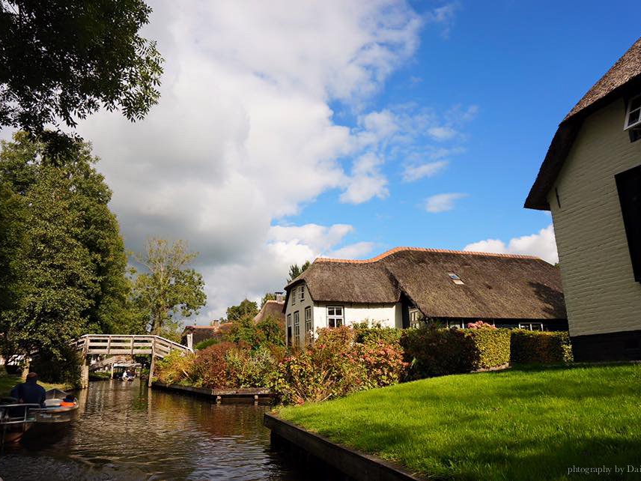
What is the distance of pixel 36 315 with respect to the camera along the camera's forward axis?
86.5 feet

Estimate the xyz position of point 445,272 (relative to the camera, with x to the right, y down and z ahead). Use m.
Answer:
(8.72, 2.22, 30.29)

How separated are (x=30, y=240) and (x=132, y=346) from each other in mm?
11869

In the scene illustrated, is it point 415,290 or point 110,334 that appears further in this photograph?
point 110,334

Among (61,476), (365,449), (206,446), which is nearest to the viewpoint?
(365,449)

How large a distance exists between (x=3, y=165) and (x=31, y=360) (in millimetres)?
13332

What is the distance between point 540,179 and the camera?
40.2 ft

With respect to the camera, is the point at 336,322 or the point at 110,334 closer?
the point at 336,322

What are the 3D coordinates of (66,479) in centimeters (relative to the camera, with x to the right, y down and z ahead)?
(-451, 424, 788)

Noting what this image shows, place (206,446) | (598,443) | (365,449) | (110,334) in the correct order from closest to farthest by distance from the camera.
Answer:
(598,443)
(365,449)
(206,446)
(110,334)

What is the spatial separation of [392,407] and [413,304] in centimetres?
2026

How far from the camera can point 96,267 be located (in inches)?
1222

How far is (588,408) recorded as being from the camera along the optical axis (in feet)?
18.7

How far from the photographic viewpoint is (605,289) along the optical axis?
10254mm

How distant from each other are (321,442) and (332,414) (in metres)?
1.69

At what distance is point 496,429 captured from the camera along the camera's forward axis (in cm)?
540

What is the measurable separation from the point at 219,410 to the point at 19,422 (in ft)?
25.7

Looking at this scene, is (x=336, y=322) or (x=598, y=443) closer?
(x=598, y=443)

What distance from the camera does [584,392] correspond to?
6.66 m

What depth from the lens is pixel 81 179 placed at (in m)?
31.1

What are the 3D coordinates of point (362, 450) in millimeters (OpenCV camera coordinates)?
(546, 2745, 5720)

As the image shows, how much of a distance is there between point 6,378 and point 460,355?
21.7 meters

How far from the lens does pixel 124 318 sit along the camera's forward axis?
3505cm
